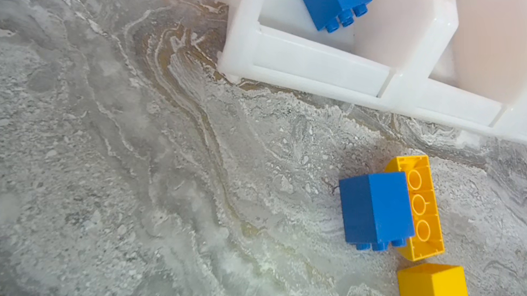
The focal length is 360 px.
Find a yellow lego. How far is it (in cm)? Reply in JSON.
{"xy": [435, 294], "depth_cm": 22.7}
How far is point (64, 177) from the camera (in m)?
0.166
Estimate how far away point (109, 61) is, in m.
0.188
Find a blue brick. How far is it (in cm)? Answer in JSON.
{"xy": [373, 195], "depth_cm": 21.9}
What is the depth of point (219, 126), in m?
0.210
